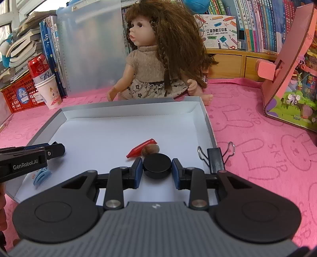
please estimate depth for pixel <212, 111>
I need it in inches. 10.5 inches
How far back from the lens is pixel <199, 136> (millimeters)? 206 millimeters
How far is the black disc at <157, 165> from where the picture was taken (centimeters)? 15.0 centimeters
